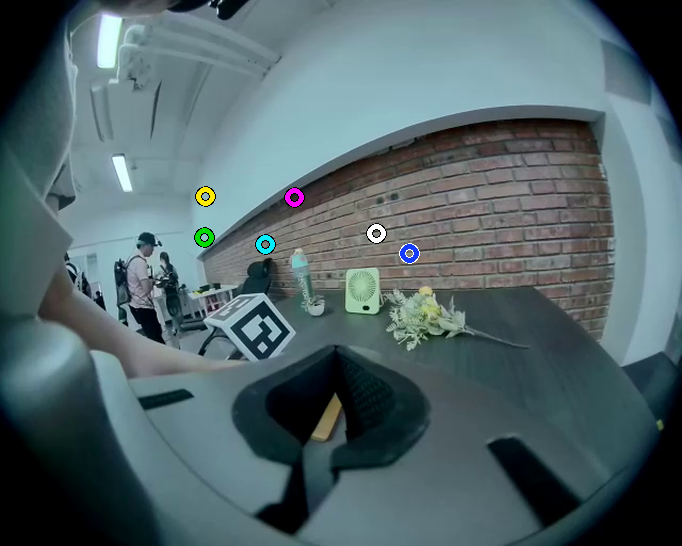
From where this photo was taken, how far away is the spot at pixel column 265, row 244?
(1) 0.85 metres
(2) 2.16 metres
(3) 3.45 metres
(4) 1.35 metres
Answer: 4
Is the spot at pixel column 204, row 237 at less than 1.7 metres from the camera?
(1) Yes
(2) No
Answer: 2
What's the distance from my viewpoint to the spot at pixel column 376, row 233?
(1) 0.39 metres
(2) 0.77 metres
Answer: 2
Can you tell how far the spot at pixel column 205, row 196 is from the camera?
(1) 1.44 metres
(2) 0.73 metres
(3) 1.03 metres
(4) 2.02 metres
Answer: 4
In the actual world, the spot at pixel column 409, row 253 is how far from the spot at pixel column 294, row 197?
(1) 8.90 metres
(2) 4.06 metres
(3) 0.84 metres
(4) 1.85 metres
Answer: 3
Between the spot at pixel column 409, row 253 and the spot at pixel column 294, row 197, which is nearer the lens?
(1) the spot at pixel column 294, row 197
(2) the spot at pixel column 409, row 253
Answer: 2
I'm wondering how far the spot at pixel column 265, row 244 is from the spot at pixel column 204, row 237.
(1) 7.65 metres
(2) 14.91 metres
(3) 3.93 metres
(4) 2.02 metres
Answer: 4
